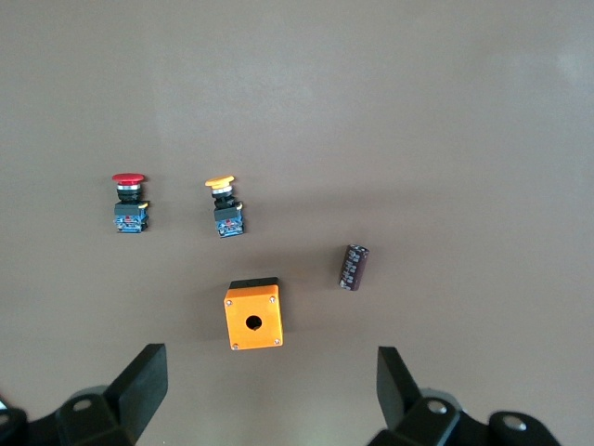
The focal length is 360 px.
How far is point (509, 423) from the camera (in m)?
0.095
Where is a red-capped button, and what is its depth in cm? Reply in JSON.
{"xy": [124, 178], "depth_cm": 47.0}
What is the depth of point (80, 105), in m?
0.469
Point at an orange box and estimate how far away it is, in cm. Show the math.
Pixel: (252, 302)
Edges: (250, 280), (256, 347)
Size in the image = sqrt((256 - 250)^2 + (347 - 280)^2) = 67 px
Physical size: about 9.5 cm
Depth = focal length * physical size / size in the image = 360 * 9.5 / 67 = 51.0 cm
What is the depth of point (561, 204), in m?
0.529
